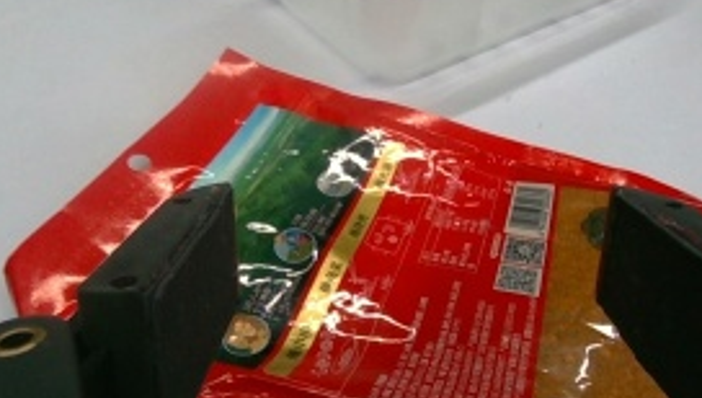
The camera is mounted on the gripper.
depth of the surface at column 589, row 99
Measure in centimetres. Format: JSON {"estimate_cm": 27.1}
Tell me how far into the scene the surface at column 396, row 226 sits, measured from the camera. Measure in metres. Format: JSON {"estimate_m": 0.200}
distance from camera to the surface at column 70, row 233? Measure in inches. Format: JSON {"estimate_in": 7.2}
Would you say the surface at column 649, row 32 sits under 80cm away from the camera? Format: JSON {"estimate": true}
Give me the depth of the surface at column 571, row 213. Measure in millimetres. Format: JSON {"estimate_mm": 203}
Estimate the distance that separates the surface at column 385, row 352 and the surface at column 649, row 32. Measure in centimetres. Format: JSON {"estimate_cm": 26.9}
